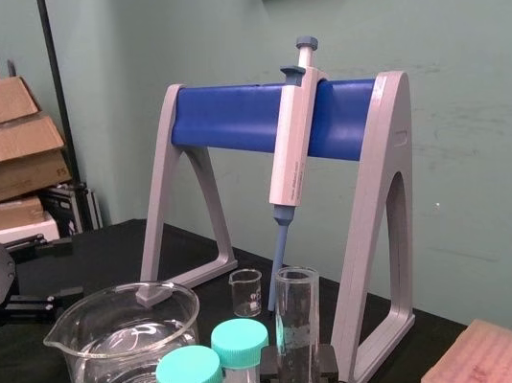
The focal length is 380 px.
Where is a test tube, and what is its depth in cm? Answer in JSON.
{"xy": [295, 282], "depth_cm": 14.7}
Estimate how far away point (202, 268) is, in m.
0.569
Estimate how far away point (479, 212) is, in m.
0.652
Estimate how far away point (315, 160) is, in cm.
84.0
